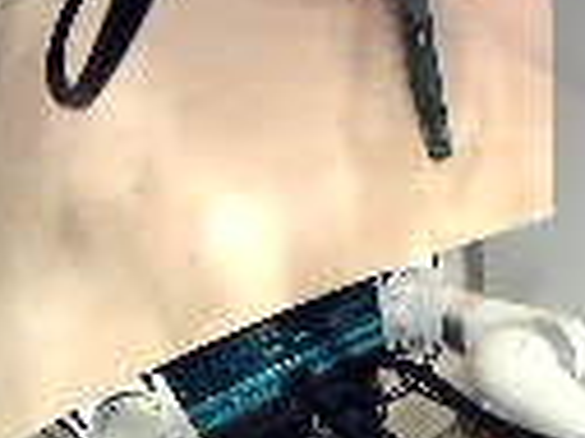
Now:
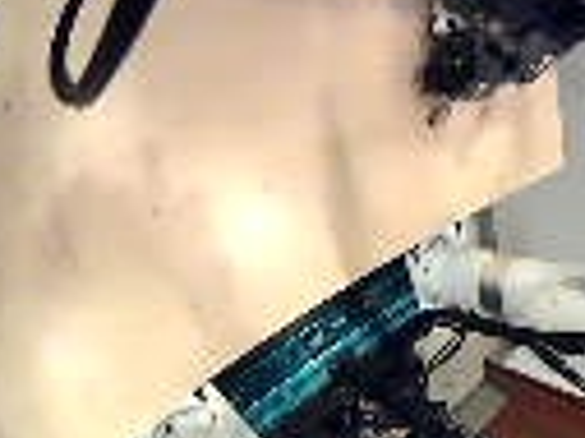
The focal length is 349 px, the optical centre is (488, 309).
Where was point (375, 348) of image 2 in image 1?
[333, 370]
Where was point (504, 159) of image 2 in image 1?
[495, 200]
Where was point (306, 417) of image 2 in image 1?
[254, 426]
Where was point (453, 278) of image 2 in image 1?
[420, 310]
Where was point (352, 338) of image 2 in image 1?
[311, 355]
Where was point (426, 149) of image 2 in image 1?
[415, 182]
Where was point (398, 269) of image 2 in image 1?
[367, 293]
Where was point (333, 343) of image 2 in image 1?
[291, 356]
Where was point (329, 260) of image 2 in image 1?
[302, 272]
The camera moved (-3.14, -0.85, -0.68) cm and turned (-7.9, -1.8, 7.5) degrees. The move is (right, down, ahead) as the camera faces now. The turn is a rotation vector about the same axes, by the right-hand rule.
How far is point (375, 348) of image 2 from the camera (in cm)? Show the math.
In image 1: (333, 370)
Lens distortion: too large to triangulate
Depth ≈ 54.3 cm
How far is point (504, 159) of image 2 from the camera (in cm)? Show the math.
In image 1: (495, 200)
Lens distortion: too large to triangulate
Depth ≈ 59.7 cm
